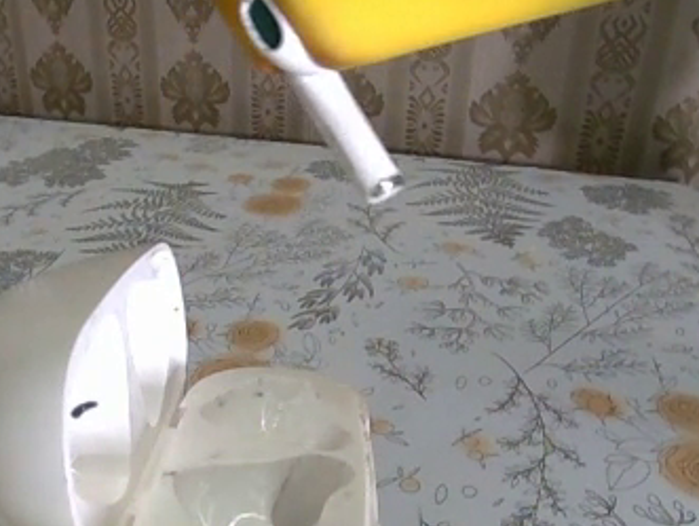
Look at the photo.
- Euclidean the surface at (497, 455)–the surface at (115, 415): 0.291 metres
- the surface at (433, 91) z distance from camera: 0.714 metres
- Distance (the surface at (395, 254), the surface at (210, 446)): 0.439 metres
